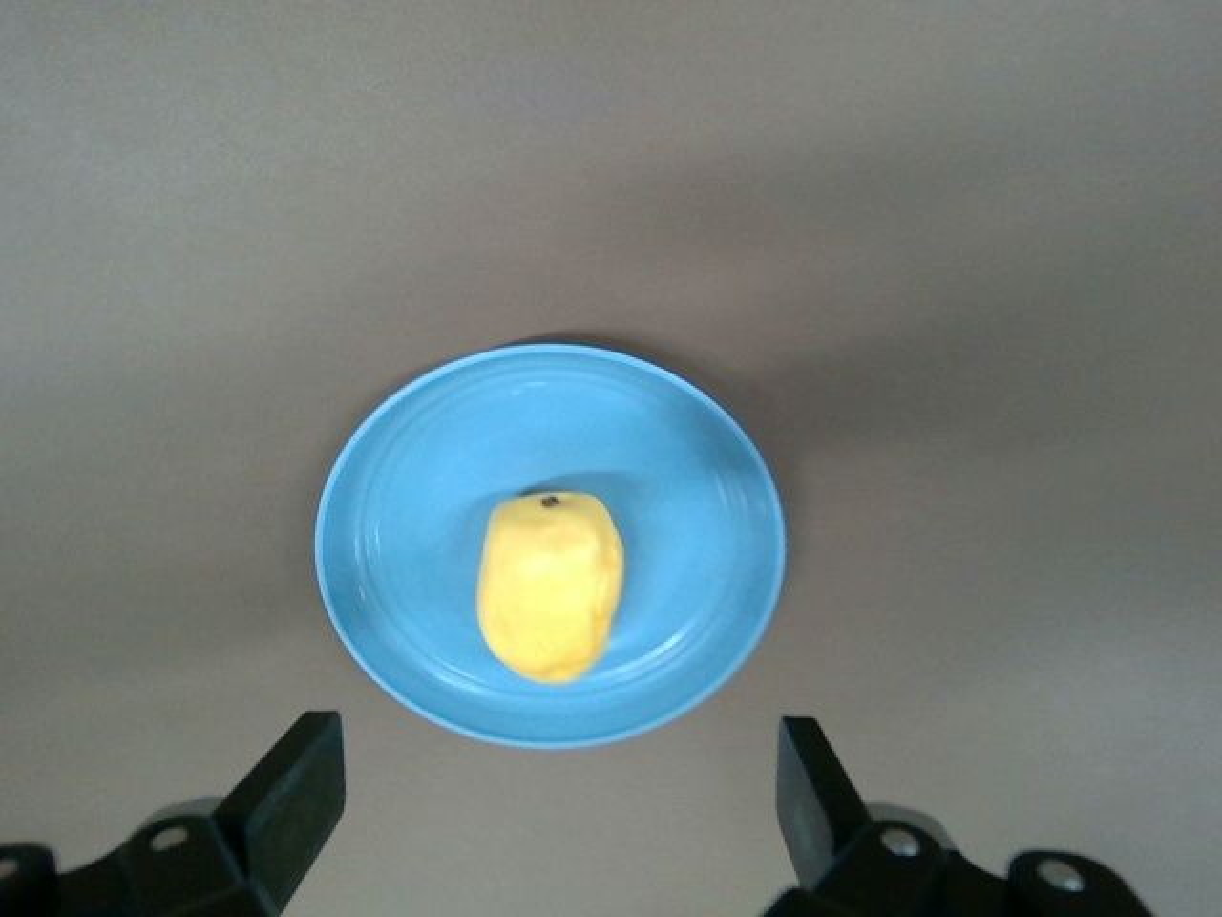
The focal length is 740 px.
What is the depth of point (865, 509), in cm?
34.0
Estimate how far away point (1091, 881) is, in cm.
9.3
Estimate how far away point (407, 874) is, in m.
0.415
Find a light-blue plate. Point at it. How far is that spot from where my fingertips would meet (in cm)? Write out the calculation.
Where the fingertips would meet: pixel (567, 730), depth ≈ 16.4 cm
Light-blue plate: pixel (499, 425), depth ≈ 31.1 cm
Ahead = object depth - fingertip depth = 31.1 - 16.4 = 14.7 cm
Right of the fingertips ≈ -3.8 cm
Down from the fingertips ≈ -7.5 cm
Straight-line distance = √(ahead² + right² + down²) = √(14.7² + (-3.8)² + (-7.5)²) = 16.9 cm
